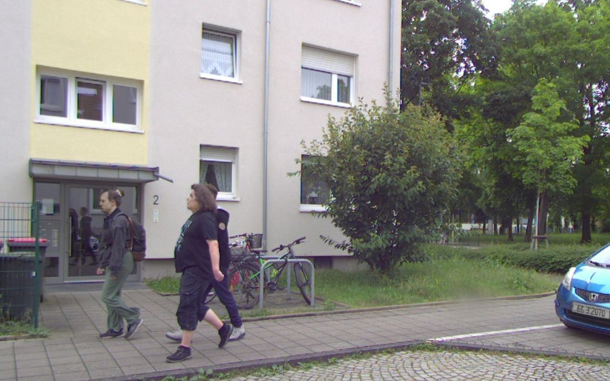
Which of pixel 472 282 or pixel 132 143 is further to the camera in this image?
pixel 132 143

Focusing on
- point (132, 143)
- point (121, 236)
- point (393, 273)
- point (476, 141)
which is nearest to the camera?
point (121, 236)

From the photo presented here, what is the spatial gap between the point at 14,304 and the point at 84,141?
218 inches

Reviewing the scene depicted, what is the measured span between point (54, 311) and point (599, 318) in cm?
766

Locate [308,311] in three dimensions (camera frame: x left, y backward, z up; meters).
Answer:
(-0.05, -8.16, -1.77)

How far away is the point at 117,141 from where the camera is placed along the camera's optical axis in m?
12.0

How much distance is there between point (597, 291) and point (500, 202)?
38.1m

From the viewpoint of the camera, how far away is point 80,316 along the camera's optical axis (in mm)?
7736

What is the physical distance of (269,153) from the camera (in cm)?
1373

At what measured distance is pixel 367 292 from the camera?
382 inches

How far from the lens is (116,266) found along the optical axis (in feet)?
20.9

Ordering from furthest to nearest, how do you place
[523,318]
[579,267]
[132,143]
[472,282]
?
[132,143]
[472,282]
[523,318]
[579,267]

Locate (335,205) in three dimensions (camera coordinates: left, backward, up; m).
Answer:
(-0.62, -10.94, -0.29)

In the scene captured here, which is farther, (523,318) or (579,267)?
(523,318)

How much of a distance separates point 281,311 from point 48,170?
5.46m

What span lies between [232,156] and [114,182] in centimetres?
276

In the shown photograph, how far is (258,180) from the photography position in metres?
13.6

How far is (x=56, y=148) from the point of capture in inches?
451

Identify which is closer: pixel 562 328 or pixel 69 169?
pixel 562 328

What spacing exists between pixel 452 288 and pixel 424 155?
257 centimetres

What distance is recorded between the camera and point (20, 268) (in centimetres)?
673

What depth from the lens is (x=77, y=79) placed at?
40.5 feet

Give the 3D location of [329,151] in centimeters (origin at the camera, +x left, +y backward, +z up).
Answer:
(-52, -1116, 75)
